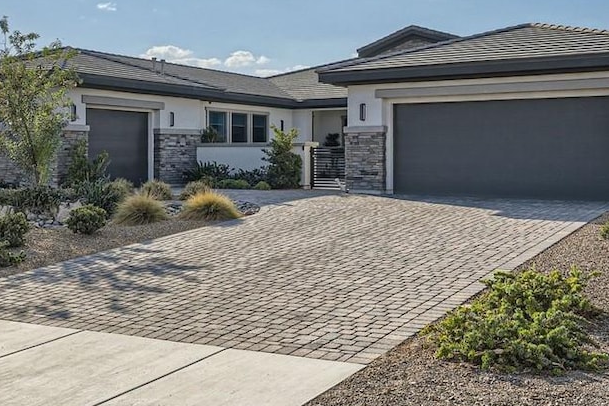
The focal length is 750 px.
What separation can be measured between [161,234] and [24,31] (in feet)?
18.0

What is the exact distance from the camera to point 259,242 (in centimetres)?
1151

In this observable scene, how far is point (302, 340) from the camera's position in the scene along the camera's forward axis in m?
6.31

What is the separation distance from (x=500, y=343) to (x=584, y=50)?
12237 mm

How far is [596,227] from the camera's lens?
12136mm

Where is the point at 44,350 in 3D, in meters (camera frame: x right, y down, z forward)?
(-2.16, 1.22, 6.18)

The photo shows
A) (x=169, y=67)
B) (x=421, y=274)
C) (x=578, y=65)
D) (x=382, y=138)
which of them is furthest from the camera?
(x=169, y=67)

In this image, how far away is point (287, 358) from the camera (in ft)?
19.1

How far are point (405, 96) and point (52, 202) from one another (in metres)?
9.05

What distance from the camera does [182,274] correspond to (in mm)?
9373

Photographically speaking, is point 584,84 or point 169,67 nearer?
point 584,84

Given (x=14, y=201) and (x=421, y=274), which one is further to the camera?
(x=14, y=201)

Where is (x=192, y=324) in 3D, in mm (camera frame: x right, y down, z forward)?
(-1043, 1128, 6962)

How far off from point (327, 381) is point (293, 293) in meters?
2.99

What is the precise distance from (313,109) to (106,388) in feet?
78.6

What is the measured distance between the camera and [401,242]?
11.2 m

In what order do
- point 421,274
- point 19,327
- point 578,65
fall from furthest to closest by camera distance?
point 578,65 → point 421,274 → point 19,327

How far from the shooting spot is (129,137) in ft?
72.0

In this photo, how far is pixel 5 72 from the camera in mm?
14162

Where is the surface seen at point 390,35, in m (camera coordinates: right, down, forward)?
(3.36, -6.56, 29.26)

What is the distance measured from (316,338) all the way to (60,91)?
1050 centimetres

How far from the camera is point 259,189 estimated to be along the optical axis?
20872mm

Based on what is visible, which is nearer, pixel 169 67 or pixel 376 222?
pixel 376 222
